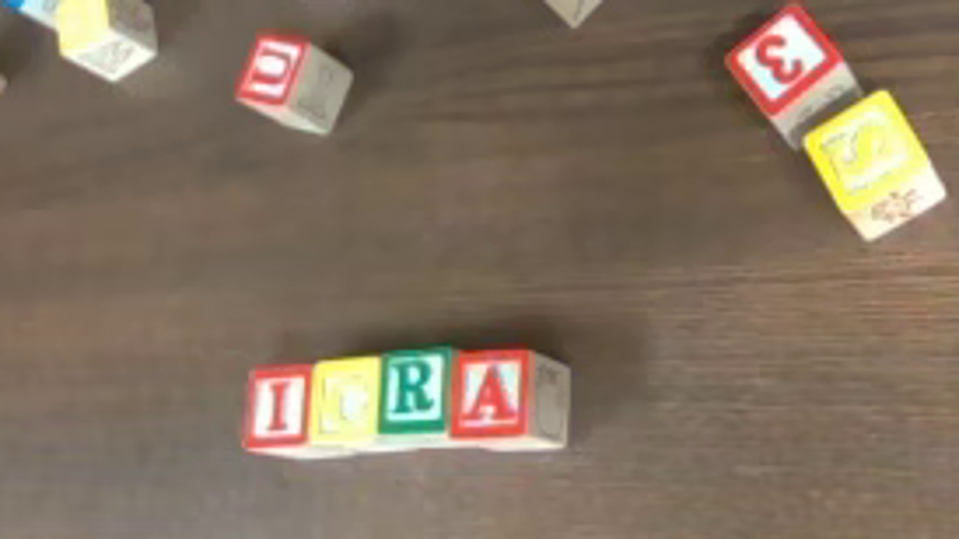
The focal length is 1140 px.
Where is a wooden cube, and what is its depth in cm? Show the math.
Location: (292, 85)
Opposite edges: (248, 60), (342, 107)
Size in the image = √((342 - 248)² + (107 - 60)²) = 105 px
Real size ≈ 4.2 cm
Depth = focal length × real size / size in the image = 1140 × 4.2 / 105 = 45.6 cm
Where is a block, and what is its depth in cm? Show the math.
Location: (869, 155)
Opposite edges: (842, 112), (908, 223)
Size in the image = √((908 - 842)² + (223 - 112)²) = 129 px
Real size ≈ 4.1 cm
Depth = focal length × real size / size in the image = 1140 × 4.1 / 129 = 36.2 cm
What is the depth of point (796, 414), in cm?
37.1
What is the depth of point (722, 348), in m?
0.388
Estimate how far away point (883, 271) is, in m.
0.372
